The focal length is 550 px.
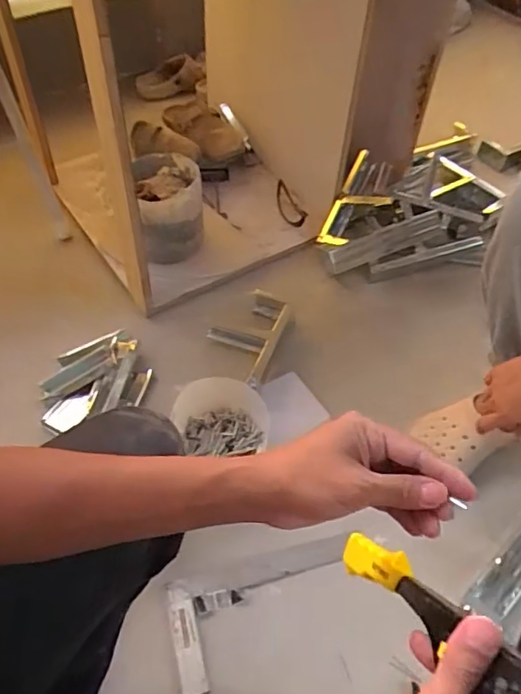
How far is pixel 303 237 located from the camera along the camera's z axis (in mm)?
1200

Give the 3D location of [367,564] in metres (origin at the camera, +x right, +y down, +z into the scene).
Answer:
(0.090, 0.184, 0.467)

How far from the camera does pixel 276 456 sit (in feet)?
1.26

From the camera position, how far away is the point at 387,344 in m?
1.09

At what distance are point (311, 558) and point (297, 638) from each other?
0.346 ft

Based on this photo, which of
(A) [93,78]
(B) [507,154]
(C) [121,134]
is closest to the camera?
(A) [93,78]

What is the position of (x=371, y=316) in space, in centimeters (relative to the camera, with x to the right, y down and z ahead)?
(22.4, -6.1, 111.0)

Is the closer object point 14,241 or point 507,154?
point 14,241

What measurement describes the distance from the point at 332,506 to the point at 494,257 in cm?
46.5

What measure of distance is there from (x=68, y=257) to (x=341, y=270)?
0.57 m

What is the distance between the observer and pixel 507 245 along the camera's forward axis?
0.67 meters

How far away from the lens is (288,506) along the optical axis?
378 millimetres

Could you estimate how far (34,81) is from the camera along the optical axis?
132.8 centimetres

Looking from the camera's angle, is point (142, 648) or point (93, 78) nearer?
point (142, 648)

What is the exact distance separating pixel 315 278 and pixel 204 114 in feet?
1.47

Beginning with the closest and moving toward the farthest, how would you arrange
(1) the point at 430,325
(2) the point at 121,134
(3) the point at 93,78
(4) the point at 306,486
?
(4) the point at 306,486, (3) the point at 93,78, (2) the point at 121,134, (1) the point at 430,325

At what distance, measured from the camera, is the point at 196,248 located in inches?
44.82

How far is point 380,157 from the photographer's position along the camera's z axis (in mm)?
1183

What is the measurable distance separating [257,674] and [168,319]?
61.8 cm

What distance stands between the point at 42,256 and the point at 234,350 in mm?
478

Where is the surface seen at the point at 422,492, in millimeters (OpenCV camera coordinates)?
(111, 99, 378)

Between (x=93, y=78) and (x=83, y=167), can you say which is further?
(x=83, y=167)

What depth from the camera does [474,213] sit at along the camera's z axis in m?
1.17
